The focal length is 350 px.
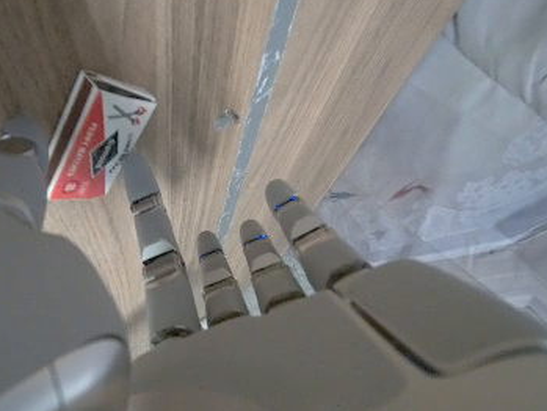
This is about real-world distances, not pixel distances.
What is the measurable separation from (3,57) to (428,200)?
49.2cm

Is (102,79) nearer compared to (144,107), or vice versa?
(102,79)

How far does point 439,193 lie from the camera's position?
1.616ft

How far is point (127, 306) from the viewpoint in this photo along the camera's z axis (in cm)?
34.9

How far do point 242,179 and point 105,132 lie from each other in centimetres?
18.3

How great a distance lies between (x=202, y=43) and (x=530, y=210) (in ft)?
1.300

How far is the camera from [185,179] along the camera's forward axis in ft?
0.803

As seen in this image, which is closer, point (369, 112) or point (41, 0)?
point (41, 0)

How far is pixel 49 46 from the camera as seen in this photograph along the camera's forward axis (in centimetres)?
10.8

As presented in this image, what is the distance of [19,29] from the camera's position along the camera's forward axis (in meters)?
0.097

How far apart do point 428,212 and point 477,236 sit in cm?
5.5

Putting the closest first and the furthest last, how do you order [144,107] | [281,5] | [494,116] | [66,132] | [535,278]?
1. [66,132]
2. [144,107]
3. [281,5]
4. [494,116]
5. [535,278]

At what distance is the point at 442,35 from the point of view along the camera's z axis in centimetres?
42.7

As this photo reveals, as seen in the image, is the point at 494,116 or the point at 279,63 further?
the point at 494,116

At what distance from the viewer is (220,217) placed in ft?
1.151

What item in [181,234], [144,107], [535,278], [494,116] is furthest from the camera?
[535,278]

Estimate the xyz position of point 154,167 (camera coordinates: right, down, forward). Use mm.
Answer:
(-73, -22, 205)

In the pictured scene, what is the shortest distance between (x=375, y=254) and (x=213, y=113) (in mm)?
462

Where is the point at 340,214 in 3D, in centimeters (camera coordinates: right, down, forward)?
(10.3, 1.5, 63.5)

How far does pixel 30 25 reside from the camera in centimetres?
9.9

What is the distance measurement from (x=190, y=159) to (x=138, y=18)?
0.107 meters

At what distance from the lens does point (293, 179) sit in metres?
0.440

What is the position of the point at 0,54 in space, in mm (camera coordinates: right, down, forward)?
(-87, -46, 97)
